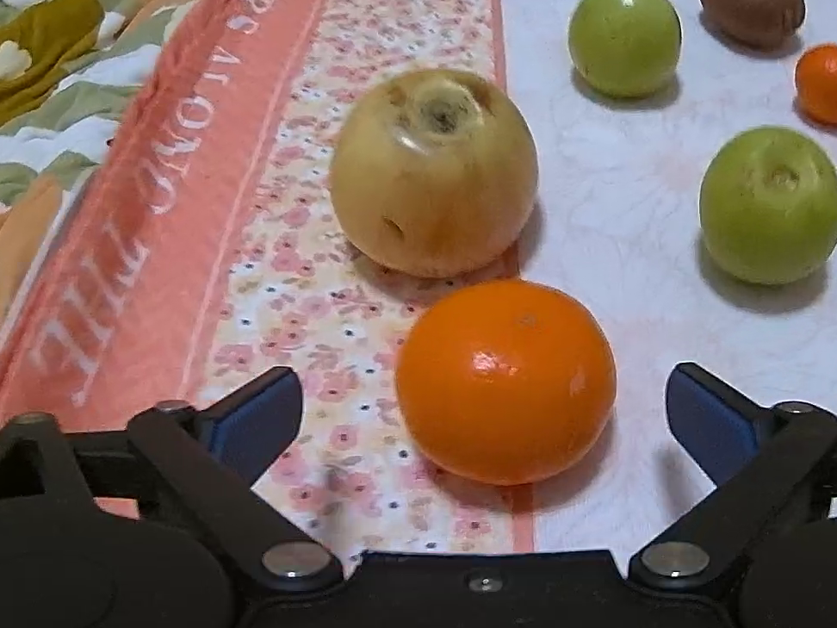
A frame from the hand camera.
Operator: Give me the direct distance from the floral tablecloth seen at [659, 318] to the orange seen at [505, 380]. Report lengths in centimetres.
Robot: 7.8
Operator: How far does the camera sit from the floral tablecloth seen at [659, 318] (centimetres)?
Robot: 20.9
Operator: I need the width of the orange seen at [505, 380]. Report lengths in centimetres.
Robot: 5.7
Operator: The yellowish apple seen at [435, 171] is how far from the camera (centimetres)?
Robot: 19.1
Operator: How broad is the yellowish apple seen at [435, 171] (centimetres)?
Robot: 6.9
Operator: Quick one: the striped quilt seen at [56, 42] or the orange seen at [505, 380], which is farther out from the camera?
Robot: striped quilt
